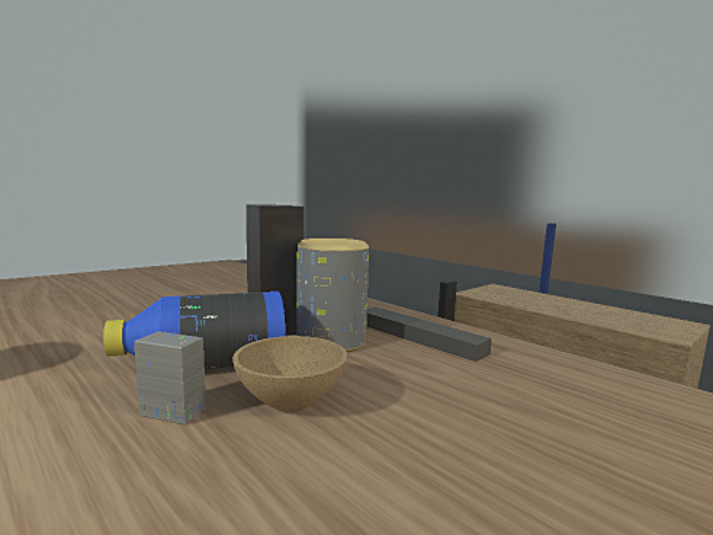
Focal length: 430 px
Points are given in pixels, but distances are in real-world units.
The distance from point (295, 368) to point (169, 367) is 4 inches.
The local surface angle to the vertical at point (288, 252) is 0°.
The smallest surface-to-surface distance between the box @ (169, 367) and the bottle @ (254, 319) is 1 inch.
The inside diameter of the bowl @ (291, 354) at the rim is 3 inches.
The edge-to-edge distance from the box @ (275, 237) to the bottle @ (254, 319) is 1 inch.
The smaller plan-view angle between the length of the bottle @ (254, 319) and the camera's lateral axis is 19°.
